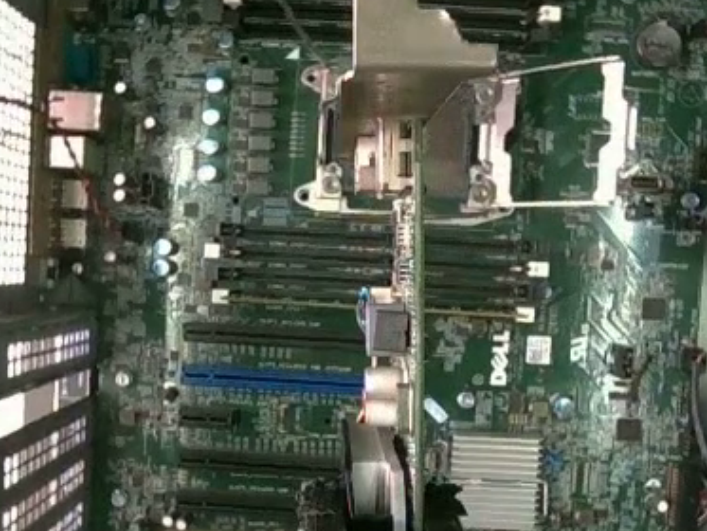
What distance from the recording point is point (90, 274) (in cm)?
35.5

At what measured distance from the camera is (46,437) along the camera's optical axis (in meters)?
0.30

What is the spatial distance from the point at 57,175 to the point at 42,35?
61mm

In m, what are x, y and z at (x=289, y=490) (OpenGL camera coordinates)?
(-0.031, -0.108, -0.355)

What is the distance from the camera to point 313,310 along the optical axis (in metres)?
0.35

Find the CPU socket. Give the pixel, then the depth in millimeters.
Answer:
[463, 116], 353 millimeters

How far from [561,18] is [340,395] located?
8.10 inches

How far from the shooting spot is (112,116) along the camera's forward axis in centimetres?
35.6

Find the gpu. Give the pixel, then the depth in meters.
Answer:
[378,456], 0.145 meters

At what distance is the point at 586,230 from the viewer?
35.5 cm

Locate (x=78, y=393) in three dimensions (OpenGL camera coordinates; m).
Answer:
(-0.125, -0.058, -0.335)

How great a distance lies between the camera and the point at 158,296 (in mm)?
357

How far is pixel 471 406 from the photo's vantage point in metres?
0.35

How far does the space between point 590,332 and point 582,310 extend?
0.01 m

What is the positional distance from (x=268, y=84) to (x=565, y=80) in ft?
0.46

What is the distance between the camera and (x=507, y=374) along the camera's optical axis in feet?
1.16
